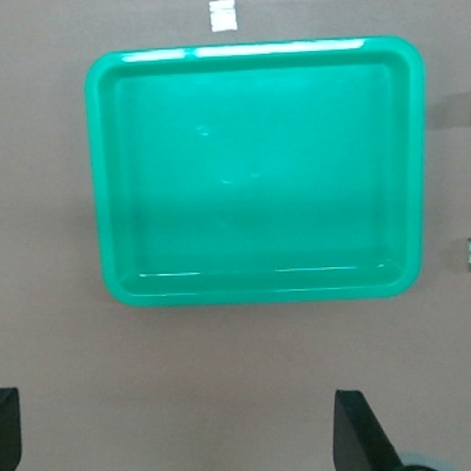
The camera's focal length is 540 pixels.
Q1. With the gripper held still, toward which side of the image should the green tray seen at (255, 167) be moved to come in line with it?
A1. left

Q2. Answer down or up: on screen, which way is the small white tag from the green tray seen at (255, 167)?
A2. up

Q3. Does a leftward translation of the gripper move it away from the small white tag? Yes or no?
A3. yes

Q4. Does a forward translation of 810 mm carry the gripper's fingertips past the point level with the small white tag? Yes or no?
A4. yes

